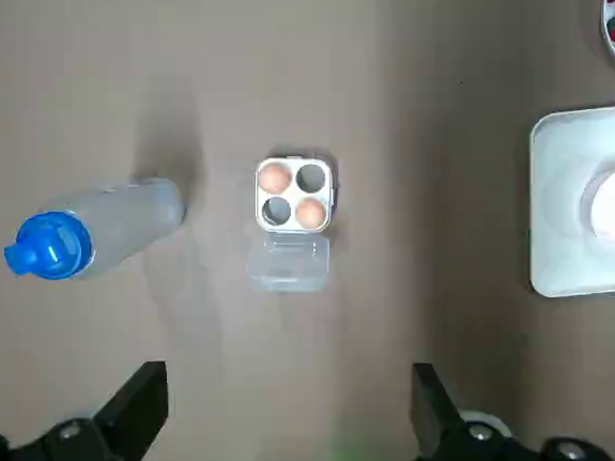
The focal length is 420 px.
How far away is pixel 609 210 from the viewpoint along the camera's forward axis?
1.869 feet

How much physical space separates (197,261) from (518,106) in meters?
0.510

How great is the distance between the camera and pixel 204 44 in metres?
0.570

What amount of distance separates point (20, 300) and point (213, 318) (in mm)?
305

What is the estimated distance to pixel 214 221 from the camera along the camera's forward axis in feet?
2.022

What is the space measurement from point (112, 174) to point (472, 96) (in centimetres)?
52.3

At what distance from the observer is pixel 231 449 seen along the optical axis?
26.89 inches

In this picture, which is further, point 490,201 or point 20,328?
point 20,328

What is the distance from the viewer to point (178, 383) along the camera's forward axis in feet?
2.187

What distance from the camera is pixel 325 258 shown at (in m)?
0.553

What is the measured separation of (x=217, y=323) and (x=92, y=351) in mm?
211

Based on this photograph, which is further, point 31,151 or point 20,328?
point 20,328

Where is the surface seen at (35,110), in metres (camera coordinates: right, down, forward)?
(-0.388, -0.171, 0.596)

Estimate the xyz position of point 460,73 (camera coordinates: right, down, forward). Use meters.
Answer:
(0.209, -0.215, 0.562)

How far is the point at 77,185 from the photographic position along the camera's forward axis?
614 millimetres

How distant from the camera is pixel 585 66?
1.813 ft

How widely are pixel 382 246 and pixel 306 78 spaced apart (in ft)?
0.858

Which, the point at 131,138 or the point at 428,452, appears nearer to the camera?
the point at 428,452

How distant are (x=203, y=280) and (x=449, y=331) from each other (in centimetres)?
38.4

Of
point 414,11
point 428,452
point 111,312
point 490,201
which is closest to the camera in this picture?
point 428,452

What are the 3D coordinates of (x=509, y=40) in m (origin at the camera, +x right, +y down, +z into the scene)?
(0.272, -0.256, 0.551)

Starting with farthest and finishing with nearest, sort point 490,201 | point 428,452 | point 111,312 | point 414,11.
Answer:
point 111,312 → point 490,201 → point 414,11 → point 428,452

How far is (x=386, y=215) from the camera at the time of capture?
23.75 inches
